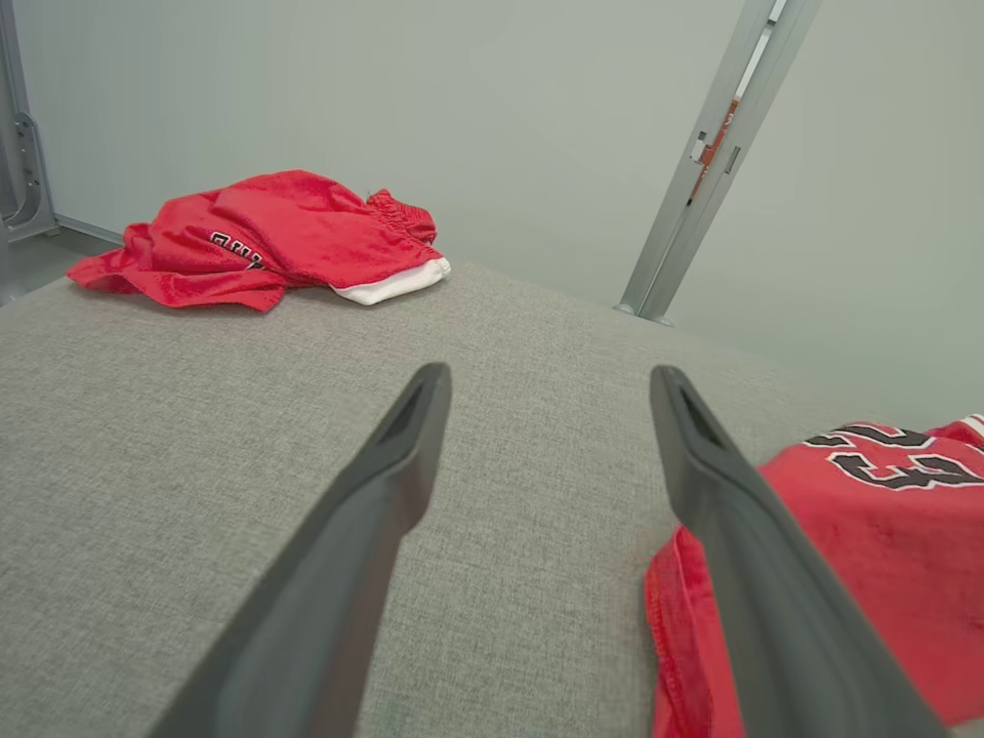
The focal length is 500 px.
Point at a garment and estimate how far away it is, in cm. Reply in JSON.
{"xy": [259, 237], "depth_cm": 31.6}
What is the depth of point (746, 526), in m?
0.07
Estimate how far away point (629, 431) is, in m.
0.30
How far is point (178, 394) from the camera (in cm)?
23.5
